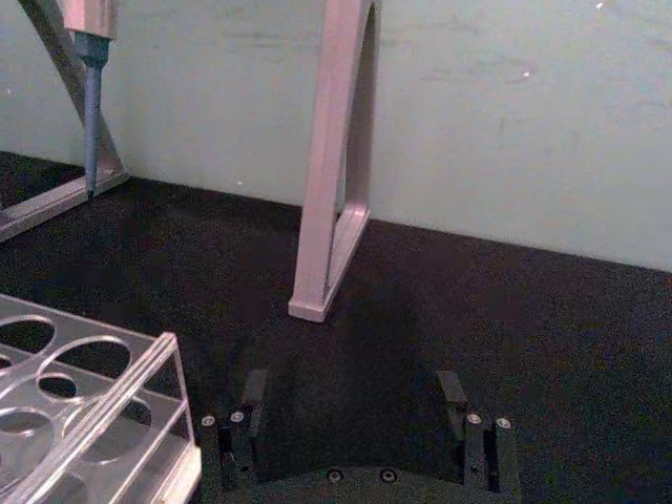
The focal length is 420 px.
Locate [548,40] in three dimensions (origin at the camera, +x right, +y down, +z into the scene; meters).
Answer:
(0.170, -0.168, 0.324)

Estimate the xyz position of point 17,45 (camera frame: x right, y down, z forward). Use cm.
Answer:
(-34.6, -22.7, 45.0)

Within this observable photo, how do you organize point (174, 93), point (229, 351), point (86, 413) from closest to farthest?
point (86, 413) → point (229, 351) → point (174, 93)

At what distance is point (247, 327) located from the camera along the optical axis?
0.279 meters

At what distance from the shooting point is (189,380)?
9.39 inches

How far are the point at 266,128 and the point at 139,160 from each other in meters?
0.167

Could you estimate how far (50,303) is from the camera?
0.934 feet

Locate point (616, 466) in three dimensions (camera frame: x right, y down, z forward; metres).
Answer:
(0.145, 0.110, 0.209)

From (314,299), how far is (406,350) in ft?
0.230

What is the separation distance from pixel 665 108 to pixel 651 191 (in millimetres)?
70

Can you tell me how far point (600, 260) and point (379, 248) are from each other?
21.0cm

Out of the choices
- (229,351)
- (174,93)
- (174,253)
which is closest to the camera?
(229,351)

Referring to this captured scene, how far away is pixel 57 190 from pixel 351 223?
11.45 inches

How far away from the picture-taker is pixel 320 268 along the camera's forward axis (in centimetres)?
27.8

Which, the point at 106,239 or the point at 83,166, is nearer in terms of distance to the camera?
the point at 106,239

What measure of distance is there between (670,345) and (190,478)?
326 mm

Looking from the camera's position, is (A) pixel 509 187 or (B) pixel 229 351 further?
(A) pixel 509 187

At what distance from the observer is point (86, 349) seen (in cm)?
24.9

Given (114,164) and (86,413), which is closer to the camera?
(86,413)

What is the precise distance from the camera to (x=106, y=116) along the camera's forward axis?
1.512 ft

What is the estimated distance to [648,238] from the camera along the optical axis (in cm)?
37.5

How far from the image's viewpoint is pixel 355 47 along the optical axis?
0.763 feet

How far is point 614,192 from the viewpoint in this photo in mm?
364
